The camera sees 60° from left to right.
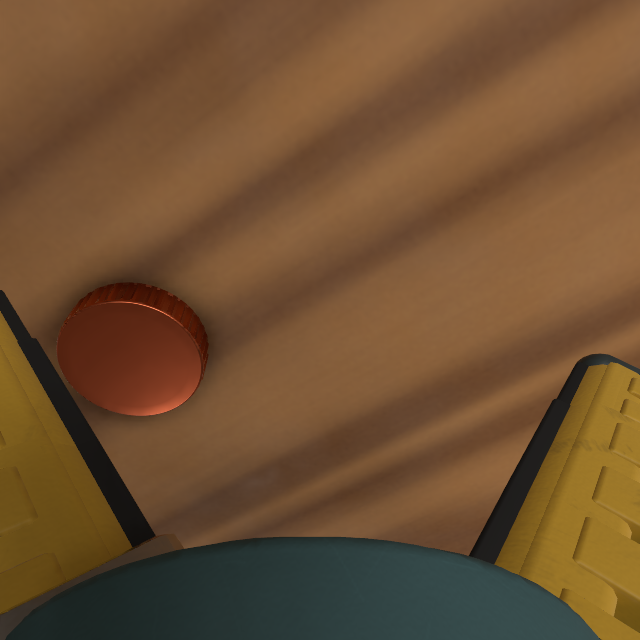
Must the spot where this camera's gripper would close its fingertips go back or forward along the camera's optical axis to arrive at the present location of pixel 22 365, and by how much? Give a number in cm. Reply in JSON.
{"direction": "back", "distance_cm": 3.5}

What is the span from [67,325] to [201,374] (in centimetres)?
5.4

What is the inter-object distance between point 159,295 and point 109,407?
0.056m

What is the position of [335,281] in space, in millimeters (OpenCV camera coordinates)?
(6, -15, 220)

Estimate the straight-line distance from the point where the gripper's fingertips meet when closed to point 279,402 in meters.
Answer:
0.139

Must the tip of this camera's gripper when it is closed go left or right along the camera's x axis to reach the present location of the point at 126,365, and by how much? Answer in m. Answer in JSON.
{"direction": "left", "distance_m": 0.073}

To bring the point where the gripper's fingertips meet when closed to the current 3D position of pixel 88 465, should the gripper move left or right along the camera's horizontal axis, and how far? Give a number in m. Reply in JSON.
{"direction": "left", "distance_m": 0.025}

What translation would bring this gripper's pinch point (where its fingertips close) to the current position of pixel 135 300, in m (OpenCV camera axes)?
(-0.065, -0.019, 0.089)

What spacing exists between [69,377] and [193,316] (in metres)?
0.056

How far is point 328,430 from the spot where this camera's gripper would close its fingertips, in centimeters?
15.2

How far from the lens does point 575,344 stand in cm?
24.2

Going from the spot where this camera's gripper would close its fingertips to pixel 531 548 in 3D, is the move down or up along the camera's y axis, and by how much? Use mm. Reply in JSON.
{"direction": "down", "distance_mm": 17}

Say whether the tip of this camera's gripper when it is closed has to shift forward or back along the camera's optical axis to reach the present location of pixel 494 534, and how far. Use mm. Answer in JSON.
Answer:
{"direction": "back", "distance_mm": 45}

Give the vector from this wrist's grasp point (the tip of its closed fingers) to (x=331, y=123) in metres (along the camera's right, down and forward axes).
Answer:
(0.009, -0.079, 0.070)

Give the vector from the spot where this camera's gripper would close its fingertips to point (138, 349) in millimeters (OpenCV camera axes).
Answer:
(-67, 0, 99)

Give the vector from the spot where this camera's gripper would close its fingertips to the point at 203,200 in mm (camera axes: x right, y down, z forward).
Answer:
(-38, -55, 83)

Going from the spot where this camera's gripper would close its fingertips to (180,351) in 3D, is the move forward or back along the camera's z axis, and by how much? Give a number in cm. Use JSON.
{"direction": "forward", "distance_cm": 10.0}

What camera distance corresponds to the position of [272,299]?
8.81 inches

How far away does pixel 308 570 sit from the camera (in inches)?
1.65

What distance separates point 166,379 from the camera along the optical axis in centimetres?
22.5
